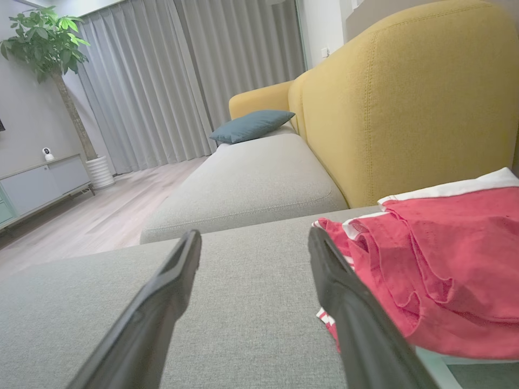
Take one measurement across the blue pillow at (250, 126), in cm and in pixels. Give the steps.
Physical size: about 51.9 cm
Edges: (216, 140), (288, 111)
Size in the image = sqrt((288 - 216)^2 + (140 - 111)^2) = 78 px
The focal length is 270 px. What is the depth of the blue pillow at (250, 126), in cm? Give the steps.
Depth = focal length * physical size / size in the image = 270 * 51.9 / 78 = 179.7 cm
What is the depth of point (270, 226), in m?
0.46
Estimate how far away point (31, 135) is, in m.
2.69
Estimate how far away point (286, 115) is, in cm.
173.1
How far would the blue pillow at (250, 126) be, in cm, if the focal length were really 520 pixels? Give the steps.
Depth = focal length * physical size / size in the image = 520 * 51.9 / 78 = 346.0 cm
